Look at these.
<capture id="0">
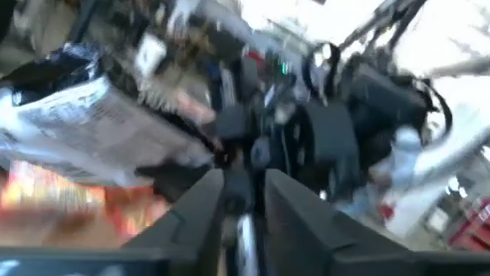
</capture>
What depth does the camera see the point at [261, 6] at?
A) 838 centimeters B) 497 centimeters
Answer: B) 497 centimeters
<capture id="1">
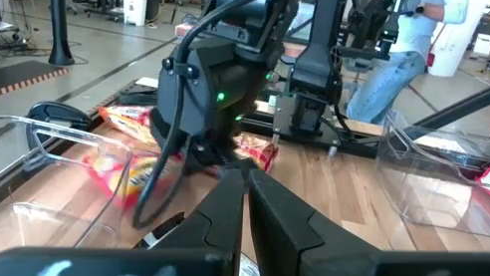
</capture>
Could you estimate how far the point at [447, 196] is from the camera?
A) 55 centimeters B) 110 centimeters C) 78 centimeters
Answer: A) 55 centimeters
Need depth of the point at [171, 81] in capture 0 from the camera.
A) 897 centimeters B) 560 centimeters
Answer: B) 560 centimeters
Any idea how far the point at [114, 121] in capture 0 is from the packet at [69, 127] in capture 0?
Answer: 2 centimeters
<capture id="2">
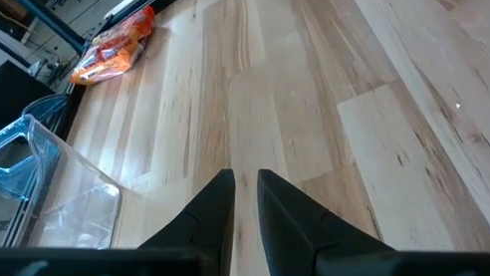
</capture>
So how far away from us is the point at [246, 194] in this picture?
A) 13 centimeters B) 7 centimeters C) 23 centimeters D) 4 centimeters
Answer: C) 23 centimeters
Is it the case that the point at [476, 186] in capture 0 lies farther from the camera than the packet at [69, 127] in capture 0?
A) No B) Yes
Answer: B) Yes
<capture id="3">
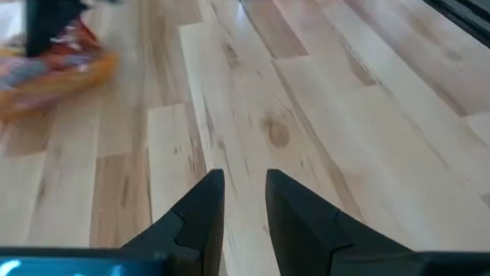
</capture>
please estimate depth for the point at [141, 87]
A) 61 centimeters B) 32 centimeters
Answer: B) 32 centimeters
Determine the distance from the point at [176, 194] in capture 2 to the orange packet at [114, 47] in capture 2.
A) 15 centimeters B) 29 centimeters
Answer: B) 29 centimeters
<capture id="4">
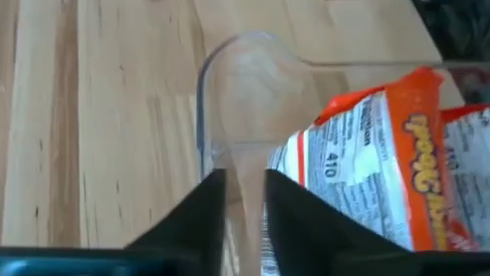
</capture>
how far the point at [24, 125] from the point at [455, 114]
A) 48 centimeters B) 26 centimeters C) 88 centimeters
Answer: B) 26 centimeters
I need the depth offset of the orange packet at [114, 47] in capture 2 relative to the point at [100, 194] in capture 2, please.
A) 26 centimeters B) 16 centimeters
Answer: B) 16 centimeters
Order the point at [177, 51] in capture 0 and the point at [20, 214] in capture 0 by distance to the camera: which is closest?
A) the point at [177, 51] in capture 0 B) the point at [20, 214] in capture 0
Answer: B) the point at [20, 214] in capture 0
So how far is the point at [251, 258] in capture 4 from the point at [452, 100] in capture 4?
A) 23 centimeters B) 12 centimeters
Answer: A) 23 centimeters
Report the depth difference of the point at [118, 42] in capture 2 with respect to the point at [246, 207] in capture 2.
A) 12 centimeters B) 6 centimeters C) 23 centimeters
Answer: C) 23 centimeters
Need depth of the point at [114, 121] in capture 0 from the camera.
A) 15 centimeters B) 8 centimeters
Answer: A) 15 centimeters
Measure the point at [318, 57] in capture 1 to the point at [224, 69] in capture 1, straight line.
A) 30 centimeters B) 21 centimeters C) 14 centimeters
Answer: A) 30 centimeters
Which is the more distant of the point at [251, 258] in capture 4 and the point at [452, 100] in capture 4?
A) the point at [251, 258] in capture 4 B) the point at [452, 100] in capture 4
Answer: B) the point at [452, 100] in capture 4
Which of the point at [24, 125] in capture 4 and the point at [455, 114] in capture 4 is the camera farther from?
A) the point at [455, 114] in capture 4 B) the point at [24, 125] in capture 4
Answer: B) the point at [24, 125] in capture 4
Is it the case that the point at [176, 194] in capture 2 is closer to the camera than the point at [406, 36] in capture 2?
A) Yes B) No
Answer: B) No
